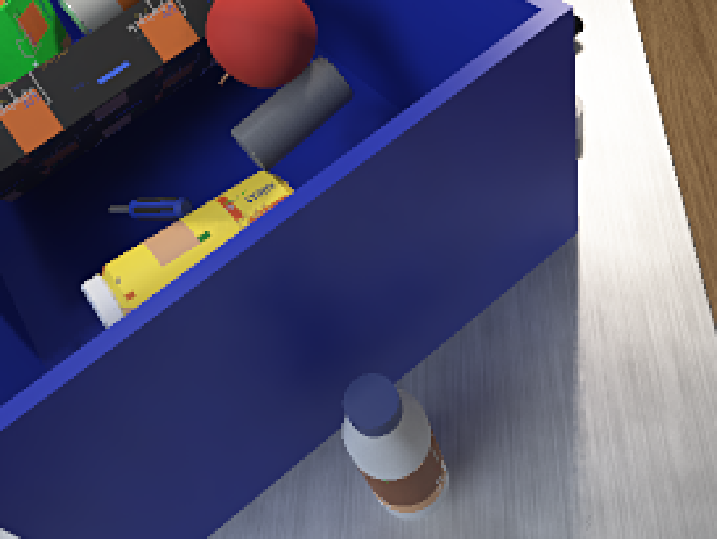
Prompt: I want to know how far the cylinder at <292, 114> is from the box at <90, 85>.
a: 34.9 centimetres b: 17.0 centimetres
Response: b

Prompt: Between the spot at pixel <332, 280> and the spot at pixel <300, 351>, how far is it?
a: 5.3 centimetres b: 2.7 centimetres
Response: a

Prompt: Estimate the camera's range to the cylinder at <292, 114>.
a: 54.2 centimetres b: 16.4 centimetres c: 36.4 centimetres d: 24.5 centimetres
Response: a

